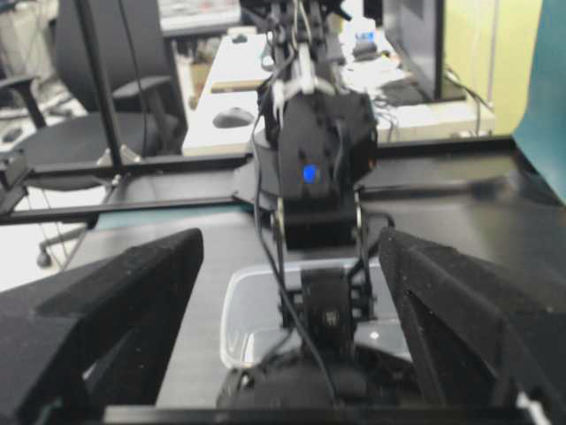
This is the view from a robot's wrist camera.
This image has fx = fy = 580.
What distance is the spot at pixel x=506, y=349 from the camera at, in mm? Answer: 81 mm
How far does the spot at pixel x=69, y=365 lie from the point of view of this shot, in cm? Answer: 8.2 cm
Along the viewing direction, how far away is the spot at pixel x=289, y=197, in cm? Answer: 38.0 cm
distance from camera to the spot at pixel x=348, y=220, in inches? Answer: 15.1 in
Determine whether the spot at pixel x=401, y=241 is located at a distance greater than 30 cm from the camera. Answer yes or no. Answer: No
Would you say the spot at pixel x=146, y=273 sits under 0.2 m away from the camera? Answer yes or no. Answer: Yes
